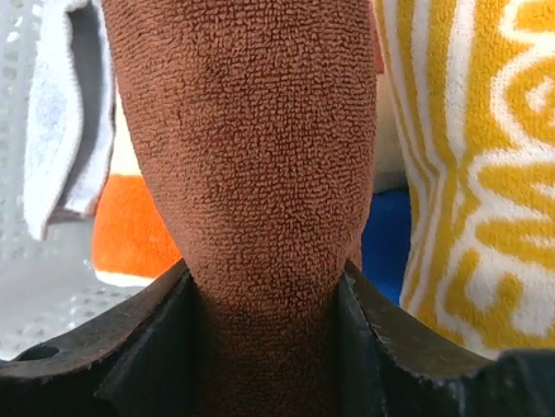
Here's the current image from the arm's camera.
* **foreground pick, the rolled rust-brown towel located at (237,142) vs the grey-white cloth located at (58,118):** rolled rust-brown towel
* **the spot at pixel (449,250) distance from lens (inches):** 6.4
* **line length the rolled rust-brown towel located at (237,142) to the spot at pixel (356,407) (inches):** 2.4
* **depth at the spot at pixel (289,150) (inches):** 4.2
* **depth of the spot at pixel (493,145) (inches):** 5.9
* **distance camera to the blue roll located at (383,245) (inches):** 9.3
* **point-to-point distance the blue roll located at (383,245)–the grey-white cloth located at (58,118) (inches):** 7.1
